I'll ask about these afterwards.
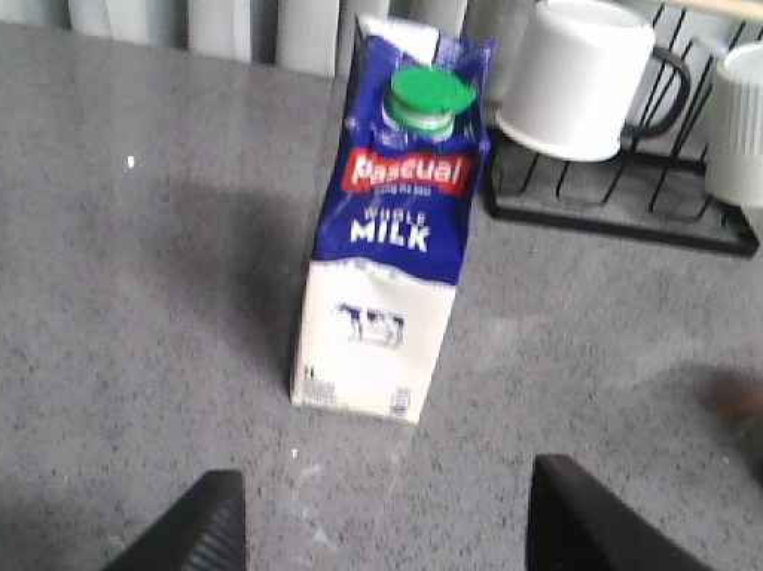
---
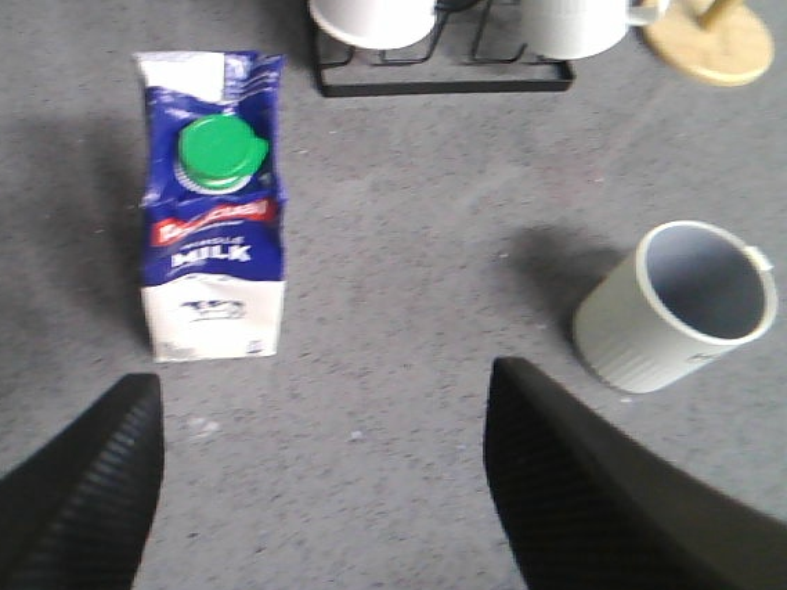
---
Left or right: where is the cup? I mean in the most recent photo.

Right.

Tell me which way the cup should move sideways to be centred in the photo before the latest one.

Left.

